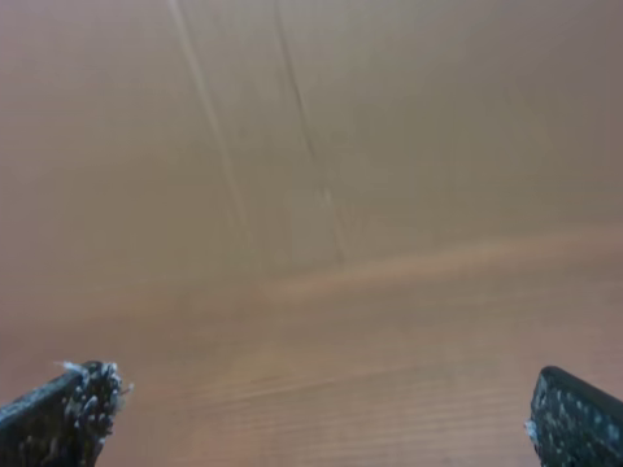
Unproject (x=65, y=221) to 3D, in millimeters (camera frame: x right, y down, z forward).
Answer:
(-444, -23, 778)

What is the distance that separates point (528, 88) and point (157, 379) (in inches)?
22.66

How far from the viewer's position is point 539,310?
0.412m

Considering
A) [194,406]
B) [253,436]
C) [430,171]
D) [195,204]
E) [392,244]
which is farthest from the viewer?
[195,204]

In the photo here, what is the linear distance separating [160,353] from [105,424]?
0.517m

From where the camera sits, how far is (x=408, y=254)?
619 mm

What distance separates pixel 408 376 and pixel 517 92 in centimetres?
37.4

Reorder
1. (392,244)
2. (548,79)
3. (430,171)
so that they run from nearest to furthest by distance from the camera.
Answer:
1. (548,79)
2. (430,171)
3. (392,244)

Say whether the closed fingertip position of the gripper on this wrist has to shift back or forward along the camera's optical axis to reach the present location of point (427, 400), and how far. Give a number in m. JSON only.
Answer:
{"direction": "forward", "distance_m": 0.257}

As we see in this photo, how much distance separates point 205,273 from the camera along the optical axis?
2.434ft

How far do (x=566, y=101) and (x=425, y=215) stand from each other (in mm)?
228

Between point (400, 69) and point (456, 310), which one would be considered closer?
point (456, 310)

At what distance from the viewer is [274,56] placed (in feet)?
1.872

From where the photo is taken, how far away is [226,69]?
0.594 meters

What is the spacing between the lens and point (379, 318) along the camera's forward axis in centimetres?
48.8

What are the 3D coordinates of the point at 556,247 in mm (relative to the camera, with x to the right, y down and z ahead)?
(307, 17, 512)

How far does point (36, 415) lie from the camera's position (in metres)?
0.071

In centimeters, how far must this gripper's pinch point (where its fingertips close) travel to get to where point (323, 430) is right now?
29.4

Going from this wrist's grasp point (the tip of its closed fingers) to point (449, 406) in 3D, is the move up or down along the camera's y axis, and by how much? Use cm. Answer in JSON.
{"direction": "down", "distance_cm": 10.7}

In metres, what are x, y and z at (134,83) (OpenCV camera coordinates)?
(-0.265, -0.225, 0.638)

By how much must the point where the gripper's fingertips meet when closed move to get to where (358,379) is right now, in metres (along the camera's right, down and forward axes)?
(0.042, 0.106, 0.308)

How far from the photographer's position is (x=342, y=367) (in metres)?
0.426

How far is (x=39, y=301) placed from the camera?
2.885 feet

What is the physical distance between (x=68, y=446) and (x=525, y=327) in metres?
0.408

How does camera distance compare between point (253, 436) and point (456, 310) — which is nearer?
point (253, 436)

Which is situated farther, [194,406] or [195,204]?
[195,204]

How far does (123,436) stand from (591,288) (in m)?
0.499
